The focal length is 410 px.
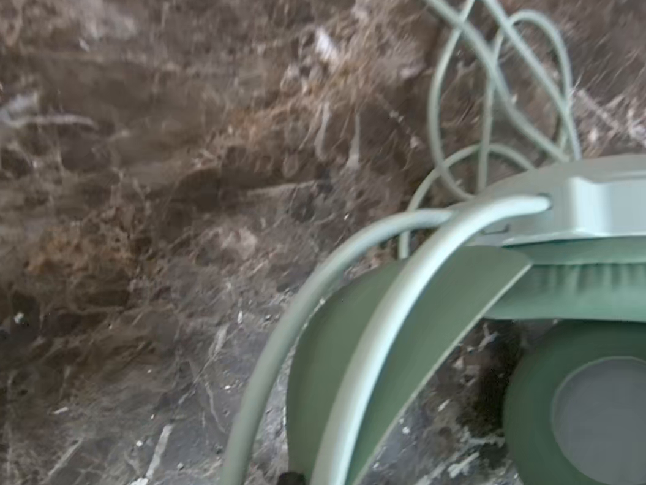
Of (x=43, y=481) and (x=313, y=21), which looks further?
(x=313, y=21)

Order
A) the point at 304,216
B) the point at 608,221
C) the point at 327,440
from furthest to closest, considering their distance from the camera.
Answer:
the point at 304,216
the point at 608,221
the point at 327,440

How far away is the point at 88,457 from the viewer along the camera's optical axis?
0.454 ft

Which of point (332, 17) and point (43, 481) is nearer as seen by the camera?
point (43, 481)

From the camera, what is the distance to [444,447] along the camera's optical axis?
0.20 meters

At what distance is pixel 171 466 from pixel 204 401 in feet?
0.08

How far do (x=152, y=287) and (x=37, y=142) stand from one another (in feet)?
0.19

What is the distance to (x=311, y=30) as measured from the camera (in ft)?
0.60

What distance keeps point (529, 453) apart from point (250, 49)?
19.9cm

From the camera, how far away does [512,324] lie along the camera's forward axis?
224mm

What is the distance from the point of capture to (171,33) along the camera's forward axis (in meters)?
0.16

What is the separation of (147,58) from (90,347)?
0.328 ft

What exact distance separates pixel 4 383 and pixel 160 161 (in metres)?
0.09

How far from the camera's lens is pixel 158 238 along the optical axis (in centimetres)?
15.2

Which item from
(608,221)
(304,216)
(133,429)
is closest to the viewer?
(608,221)

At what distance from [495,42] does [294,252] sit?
15.6cm

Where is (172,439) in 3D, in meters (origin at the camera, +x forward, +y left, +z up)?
(0.150, 0.056, -0.069)

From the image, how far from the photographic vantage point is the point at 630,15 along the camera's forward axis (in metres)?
0.28

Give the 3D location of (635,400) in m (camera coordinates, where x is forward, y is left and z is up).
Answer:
(0.164, -0.124, -0.059)

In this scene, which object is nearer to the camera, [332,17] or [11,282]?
[11,282]

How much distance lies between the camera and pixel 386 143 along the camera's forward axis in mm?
195

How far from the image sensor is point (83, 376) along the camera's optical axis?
0.456 feet

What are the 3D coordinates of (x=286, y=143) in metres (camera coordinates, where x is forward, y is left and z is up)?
(0.175, 0.016, 0.039)
